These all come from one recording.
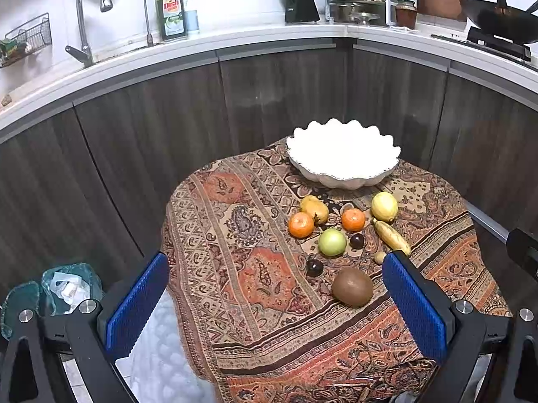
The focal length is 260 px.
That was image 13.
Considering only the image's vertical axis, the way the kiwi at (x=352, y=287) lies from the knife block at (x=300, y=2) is down.
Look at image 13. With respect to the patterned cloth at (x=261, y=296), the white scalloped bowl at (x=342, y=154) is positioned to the right in the frame.
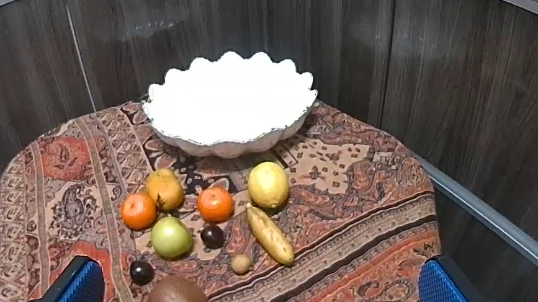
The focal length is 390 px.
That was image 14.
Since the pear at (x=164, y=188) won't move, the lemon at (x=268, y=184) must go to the left in the image to meet it.
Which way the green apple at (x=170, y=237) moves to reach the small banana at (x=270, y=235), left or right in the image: right.
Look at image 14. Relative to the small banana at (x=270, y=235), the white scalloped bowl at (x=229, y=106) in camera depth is farther.
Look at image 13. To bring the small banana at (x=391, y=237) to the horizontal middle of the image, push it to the left.
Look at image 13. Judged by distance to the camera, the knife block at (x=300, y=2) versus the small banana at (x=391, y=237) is farther.
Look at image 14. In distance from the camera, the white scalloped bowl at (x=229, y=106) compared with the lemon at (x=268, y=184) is farther.
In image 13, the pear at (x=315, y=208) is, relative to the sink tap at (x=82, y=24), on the right.
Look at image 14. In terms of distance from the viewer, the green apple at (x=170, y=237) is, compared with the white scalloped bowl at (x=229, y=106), closer.
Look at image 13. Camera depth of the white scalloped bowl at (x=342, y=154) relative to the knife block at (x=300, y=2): closer.
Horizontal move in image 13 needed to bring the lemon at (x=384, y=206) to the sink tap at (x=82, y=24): left.
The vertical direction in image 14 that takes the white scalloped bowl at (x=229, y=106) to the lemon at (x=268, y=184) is down.
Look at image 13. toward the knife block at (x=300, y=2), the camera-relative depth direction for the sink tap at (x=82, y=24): farther
